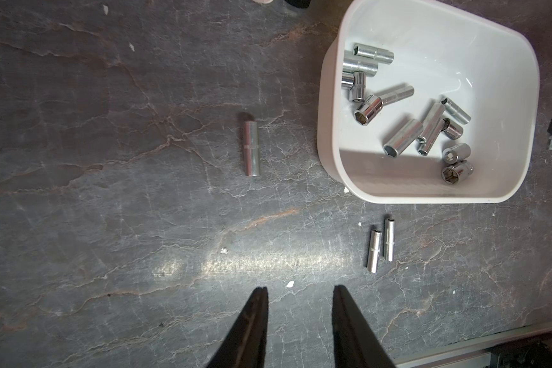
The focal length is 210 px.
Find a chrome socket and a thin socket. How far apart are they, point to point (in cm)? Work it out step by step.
Chrome socket: at (455, 153), depth ≈ 27.1 cm
Thin socket: at (407, 134), depth ≈ 24.4 cm
Gap across the image ≈ 7.7 cm
Depth gap = 27.1 - 24.4 = 2.7 cm
Total distance = sqrt(gap across the image^2 + depth gap^2) = sqrt(7.7^2 + 2.7^2) = 8.2 cm
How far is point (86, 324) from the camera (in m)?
0.181
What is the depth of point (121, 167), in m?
0.180
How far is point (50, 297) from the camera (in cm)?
17.2
